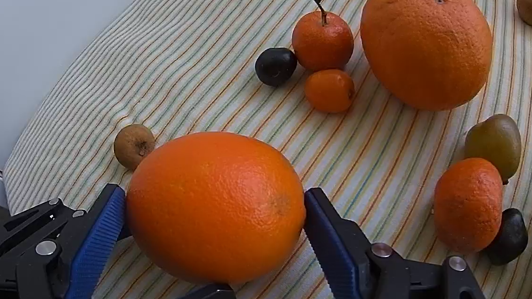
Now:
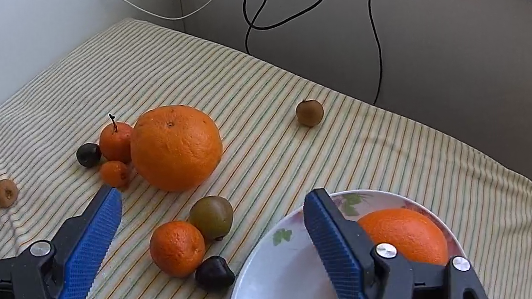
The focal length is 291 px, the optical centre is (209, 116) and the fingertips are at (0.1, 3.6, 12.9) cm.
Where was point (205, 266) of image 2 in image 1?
[506, 227]
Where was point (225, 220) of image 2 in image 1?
[517, 151]
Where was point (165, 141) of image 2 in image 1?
[446, 23]
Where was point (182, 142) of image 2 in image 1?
[470, 26]
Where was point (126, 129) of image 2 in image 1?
[336, 21]
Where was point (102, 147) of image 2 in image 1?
[301, 51]
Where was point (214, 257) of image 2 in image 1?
[511, 211]
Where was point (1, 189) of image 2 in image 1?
[126, 141]
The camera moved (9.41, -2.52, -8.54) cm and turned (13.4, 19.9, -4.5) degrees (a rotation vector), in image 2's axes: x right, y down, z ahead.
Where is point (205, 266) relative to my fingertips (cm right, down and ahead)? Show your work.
Same point in image 1: (506, 227)
Lens distortion: too large to triangulate
Depth by eye ≈ 17.3 cm
Right of the camera ≈ -0.2 cm
Down from the camera ≈ 9.9 cm
Offset = (right, down, depth) - fingertips = (-0.2, 9.9, 17.3) - (0.1, 3.6, 12.9) = (-0.3, 6.3, 4.4) cm
Between the fingers? no
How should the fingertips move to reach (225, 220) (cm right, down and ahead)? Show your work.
Same point in image 1: (517, 151)
Lens distortion: too large to triangulate
Depth by eye ≈ 19.1 cm
Right of the camera ≈ 1.1 cm
Down from the camera ≈ 7.2 cm
Offset = (right, down, depth) - fingertips = (1.1, 7.2, 19.1) - (0.1, 3.6, 12.9) = (1.0, 3.6, 6.2) cm
Between the fingers? no
